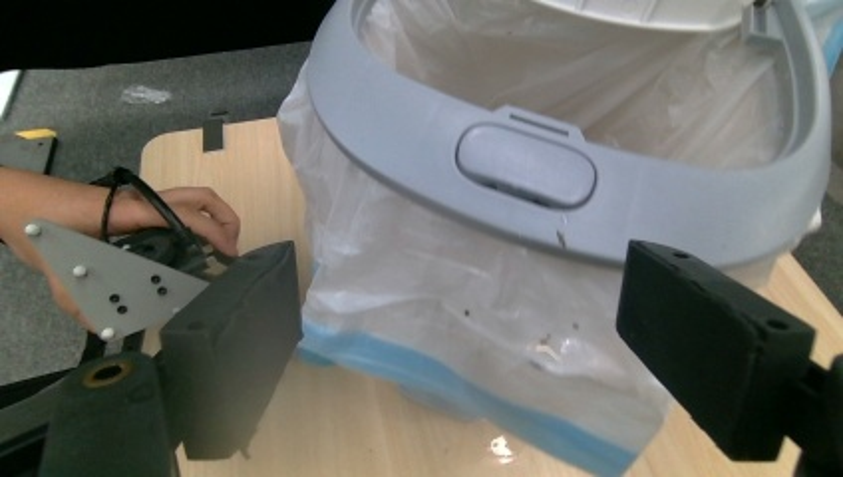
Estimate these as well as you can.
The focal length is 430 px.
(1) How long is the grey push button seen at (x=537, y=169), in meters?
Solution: My estimate is 0.040 m.
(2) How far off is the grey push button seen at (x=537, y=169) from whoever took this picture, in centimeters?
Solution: 12.6 cm, roughly.
